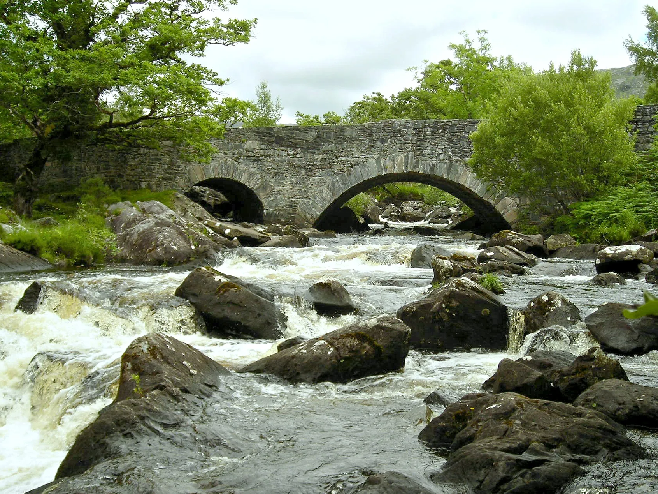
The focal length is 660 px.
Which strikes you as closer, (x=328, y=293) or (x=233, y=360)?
(x=233, y=360)

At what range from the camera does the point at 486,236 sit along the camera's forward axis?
2496 cm

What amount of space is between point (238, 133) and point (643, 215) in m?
13.6

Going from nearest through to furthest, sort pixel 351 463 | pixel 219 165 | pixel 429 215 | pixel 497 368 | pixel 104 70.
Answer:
pixel 351 463 → pixel 497 368 → pixel 104 70 → pixel 219 165 → pixel 429 215

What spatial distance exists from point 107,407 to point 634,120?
865 inches

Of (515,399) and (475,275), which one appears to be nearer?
(515,399)

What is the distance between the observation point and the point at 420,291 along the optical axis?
1183cm

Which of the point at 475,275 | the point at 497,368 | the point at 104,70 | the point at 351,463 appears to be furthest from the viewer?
the point at 104,70

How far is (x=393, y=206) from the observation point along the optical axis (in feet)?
124

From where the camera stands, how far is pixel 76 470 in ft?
15.5

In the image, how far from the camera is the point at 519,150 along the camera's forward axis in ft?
68.5

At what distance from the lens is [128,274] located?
43.3 ft

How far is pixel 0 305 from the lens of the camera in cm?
959

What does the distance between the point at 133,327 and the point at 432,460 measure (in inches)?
224

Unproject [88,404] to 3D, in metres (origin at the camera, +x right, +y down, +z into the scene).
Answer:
(-2.27, 1.48, 6.23)

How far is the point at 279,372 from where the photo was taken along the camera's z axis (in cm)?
706

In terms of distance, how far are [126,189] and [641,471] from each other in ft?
70.0

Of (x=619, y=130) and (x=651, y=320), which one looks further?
(x=619, y=130)

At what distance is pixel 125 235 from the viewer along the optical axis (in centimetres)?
1619

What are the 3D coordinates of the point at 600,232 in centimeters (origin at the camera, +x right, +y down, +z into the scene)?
(758, -42, 1832)

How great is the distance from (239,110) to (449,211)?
16.5 m

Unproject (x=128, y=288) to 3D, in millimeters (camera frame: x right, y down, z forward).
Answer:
(-3389, 708, 11191)

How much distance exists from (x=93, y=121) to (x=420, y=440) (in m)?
17.9
